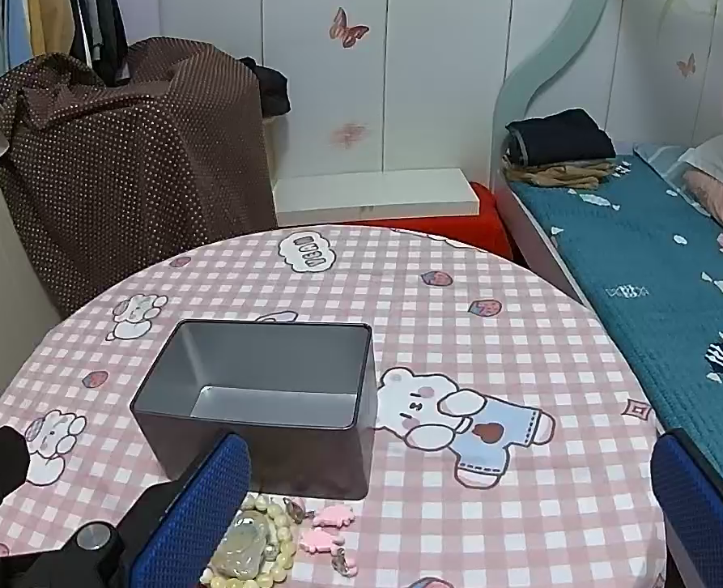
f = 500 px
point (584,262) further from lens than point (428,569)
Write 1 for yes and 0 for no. 1
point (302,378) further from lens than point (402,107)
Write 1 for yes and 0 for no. 0
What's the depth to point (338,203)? 147.6 centimeters
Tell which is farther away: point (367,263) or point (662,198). point (662,198)
